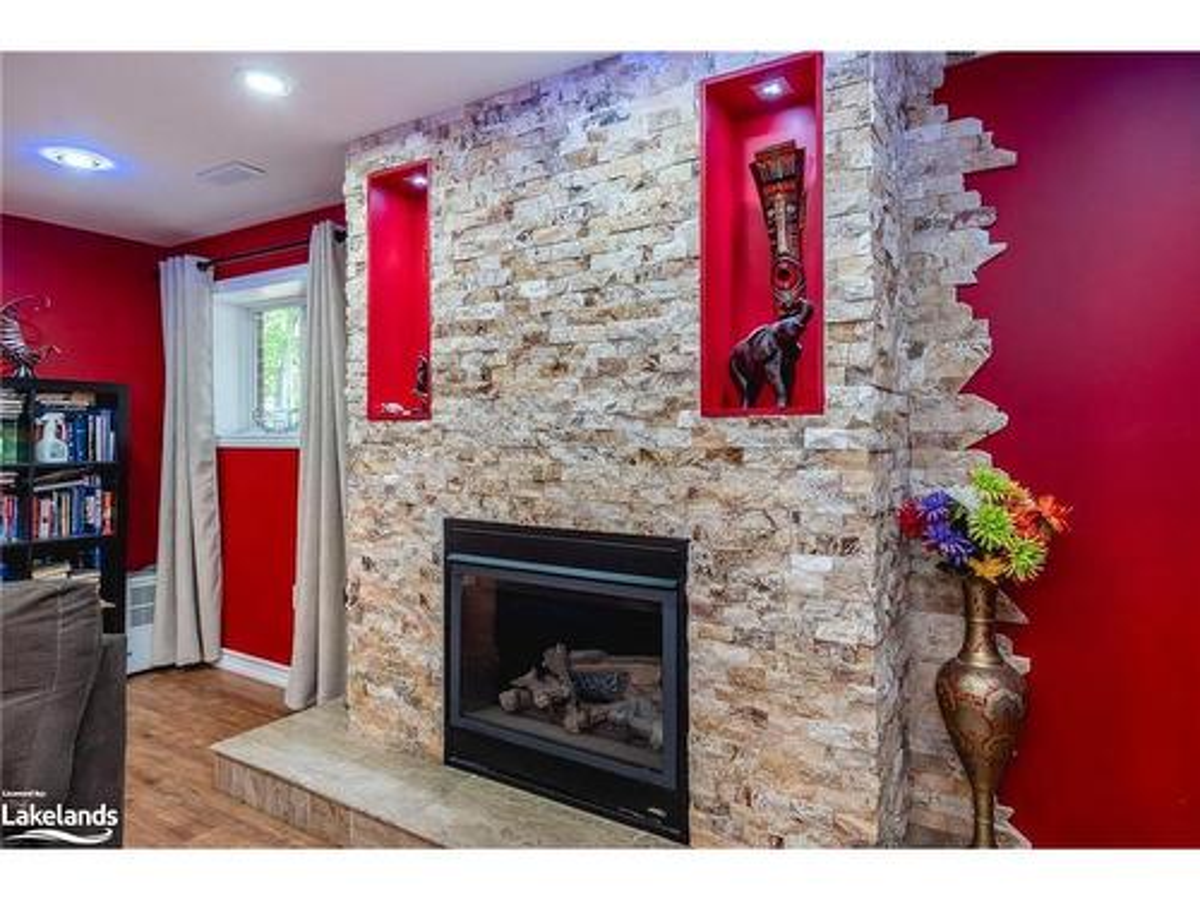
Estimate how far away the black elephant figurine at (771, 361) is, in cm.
198.2
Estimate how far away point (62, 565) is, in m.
3.803
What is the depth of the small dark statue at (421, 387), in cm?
267.2
